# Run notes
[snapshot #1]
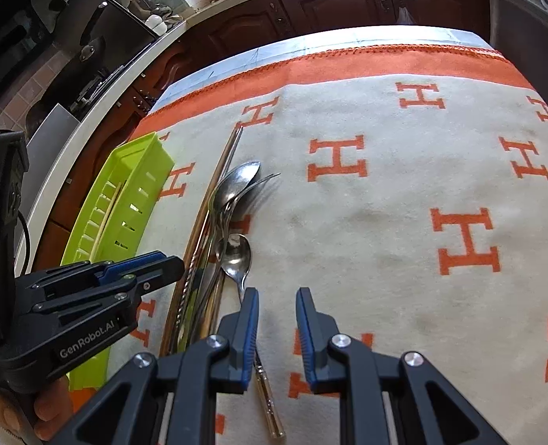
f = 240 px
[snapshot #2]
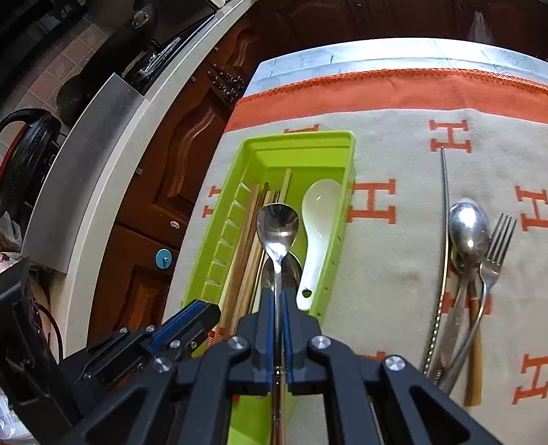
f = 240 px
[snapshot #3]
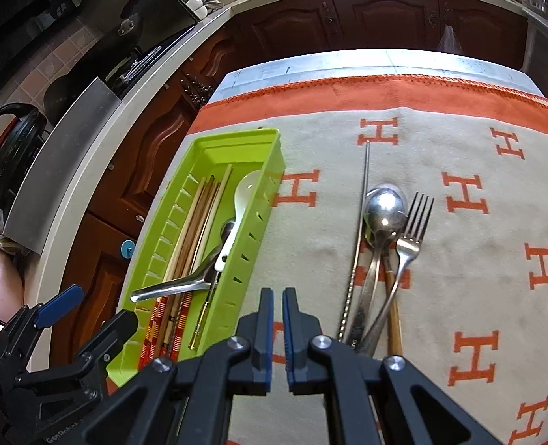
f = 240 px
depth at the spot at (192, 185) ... 0.279 m.
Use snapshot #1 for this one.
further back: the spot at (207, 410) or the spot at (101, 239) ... The spot at (101, 239).
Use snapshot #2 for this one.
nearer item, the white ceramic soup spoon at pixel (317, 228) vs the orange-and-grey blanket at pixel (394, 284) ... The orange-and-grey blanket.
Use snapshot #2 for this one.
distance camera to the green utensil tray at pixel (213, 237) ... 0.218 m.
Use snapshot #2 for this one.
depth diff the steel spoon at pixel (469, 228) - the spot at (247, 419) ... -0.023 m.
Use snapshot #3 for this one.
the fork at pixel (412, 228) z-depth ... 0.181 m.
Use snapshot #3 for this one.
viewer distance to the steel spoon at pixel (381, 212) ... 0.189 m.
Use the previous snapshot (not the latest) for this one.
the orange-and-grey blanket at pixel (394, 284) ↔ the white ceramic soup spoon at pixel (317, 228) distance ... 0.079 m.
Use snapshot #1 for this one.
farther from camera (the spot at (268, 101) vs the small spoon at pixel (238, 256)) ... The spot at (268, 101).
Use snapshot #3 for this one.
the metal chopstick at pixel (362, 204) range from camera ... 0.208 m.
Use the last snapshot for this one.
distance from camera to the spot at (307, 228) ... 0.220 m.
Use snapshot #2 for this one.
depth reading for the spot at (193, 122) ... 0.458 m.
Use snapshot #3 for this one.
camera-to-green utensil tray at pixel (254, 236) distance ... 0.215 m.
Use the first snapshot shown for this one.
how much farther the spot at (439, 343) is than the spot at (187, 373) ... 0.037 m.
